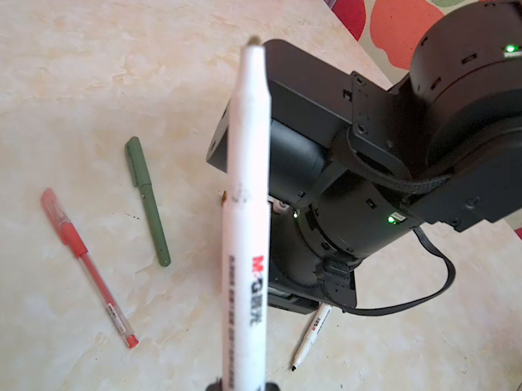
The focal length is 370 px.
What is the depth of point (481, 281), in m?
0.516
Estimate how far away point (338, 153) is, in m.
0.170
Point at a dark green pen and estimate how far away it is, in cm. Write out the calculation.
Location: (134, 150)
Edges: (130, 139), (165, 266)
Span in the image = √((165 - 130)² + (266 - 139)²) = 132 px
Actual span ≈ 13.4 cm
Depth = focal length · actual span / span in the image = 370 · 13.4 / 132 = 37.6 cm
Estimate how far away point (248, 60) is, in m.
0.081
